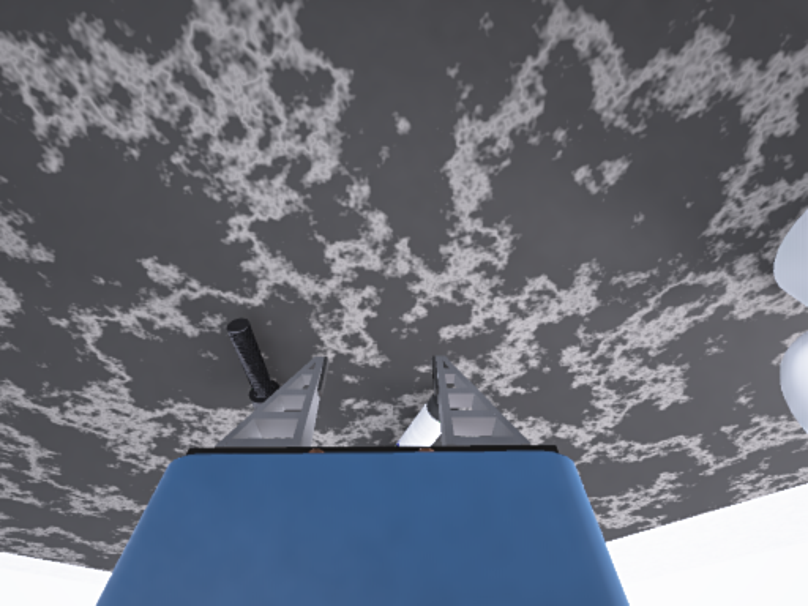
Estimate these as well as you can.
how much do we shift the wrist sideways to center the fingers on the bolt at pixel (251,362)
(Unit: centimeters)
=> 6.2 cm to the left
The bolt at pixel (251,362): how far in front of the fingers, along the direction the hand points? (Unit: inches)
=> approx. 0.4 in
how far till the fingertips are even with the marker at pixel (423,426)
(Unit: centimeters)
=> approx. 0.9 cm
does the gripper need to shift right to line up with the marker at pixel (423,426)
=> yep
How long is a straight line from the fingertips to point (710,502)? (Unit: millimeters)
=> approx. 360 mm
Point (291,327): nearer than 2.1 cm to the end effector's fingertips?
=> nope
